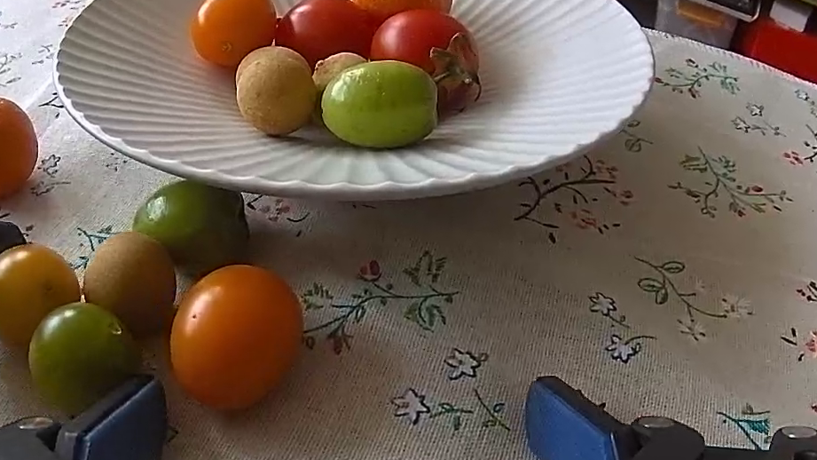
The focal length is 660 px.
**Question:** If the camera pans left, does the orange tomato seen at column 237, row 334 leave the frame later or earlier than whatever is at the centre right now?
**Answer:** Later

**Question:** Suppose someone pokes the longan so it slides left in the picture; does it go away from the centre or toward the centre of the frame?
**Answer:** Away from the centre

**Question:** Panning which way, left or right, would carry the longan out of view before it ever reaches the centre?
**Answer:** Right

